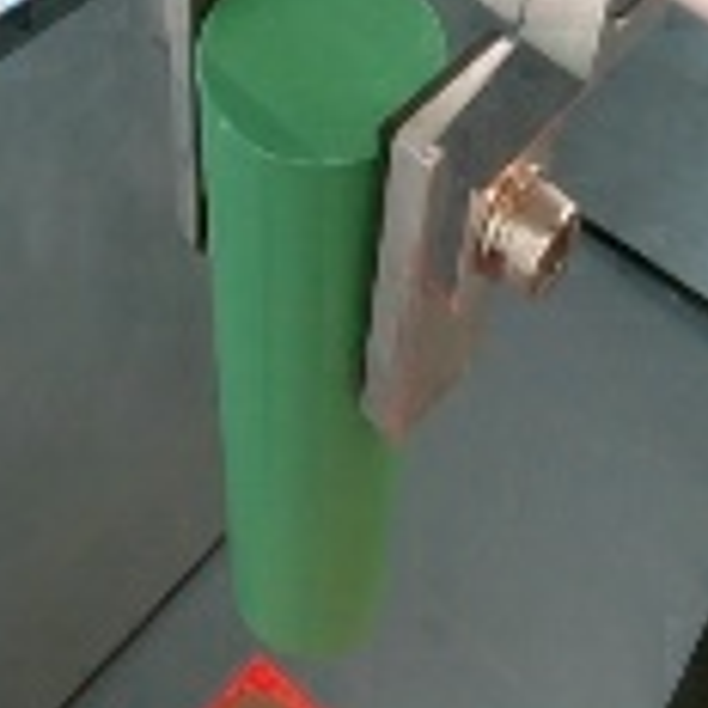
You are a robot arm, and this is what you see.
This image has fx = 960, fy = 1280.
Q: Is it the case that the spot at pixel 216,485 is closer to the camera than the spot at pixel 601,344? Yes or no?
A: yes
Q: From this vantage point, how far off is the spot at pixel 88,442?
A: 451 millimeters
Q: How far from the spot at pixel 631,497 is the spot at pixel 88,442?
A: 293 millimeters
